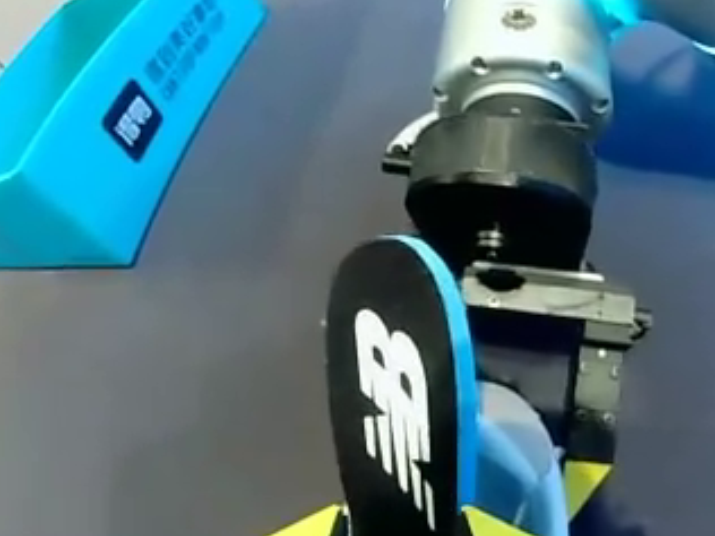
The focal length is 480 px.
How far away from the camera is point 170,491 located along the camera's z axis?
0.884ft

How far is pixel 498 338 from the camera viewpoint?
258mm

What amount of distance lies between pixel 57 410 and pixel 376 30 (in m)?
0.460

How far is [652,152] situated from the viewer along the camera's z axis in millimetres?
290

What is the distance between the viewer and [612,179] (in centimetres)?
28.8

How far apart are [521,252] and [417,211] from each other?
45 mm

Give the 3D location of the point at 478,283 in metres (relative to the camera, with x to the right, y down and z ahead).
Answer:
(0.051, 0.006, 0.197)

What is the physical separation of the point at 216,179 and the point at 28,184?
0.164 m

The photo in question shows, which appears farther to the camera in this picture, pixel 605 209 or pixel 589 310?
pixel 605 209

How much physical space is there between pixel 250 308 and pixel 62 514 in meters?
0.227

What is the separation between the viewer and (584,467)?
0.535ft

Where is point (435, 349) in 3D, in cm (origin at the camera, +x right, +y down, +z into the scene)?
(1.6, 1.7, 9.9)

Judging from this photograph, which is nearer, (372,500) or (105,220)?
(372,500)

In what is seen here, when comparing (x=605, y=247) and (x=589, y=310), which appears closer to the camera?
(x=589, y=310)

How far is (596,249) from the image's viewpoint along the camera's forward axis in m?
0.267

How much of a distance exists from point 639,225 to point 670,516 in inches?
7.04

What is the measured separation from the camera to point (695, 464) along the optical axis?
189 mm

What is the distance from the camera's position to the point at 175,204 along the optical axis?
0.399 m

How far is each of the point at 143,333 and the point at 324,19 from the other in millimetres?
383

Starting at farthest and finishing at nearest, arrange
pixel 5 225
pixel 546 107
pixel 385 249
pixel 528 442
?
pixel 5 225
pixel 546 107
pixel 528 442
pixel 385 249

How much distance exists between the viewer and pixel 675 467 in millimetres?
193

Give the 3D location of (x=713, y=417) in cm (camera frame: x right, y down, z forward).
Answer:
(19.2, 7.6, 19.7)

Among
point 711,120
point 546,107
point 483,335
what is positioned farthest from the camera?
point 711,120
